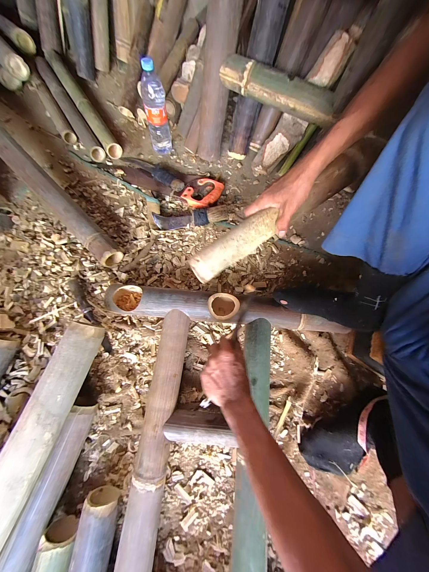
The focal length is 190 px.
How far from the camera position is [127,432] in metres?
0.45

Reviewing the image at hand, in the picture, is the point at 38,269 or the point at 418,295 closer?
the point at 418,295

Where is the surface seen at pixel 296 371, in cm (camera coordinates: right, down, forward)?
(21.3, 22.2, 49.8)

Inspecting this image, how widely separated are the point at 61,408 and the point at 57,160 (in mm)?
808

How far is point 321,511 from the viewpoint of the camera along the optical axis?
0.742 feet

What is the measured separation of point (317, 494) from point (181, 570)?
312 millimetres

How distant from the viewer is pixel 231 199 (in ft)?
2.15

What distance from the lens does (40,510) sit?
0.36 metres

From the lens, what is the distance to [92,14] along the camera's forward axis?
72.4cm

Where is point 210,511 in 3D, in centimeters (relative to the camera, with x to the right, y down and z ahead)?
(-0.9, 48.7, 41.4)

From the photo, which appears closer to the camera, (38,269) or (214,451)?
(214,451)

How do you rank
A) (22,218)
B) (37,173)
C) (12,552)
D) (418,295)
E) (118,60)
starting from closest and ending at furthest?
(418,295), (12,552), (37,173), (22,218), (118,60)

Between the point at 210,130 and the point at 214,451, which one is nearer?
the point at 214,451

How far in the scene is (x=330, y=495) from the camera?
42.1 centimetres

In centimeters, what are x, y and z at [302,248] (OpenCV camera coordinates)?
(27.8, -11.9, 60.8)

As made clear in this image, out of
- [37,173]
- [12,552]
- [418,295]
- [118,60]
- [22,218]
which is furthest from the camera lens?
[118,60]

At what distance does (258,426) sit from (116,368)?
367mm

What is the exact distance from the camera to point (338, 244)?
308 mm

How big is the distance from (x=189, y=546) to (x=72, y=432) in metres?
0.34

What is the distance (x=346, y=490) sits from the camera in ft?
1.39

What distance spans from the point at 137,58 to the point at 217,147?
1.570ft

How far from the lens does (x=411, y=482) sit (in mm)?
265

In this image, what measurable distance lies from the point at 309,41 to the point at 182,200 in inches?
20.45
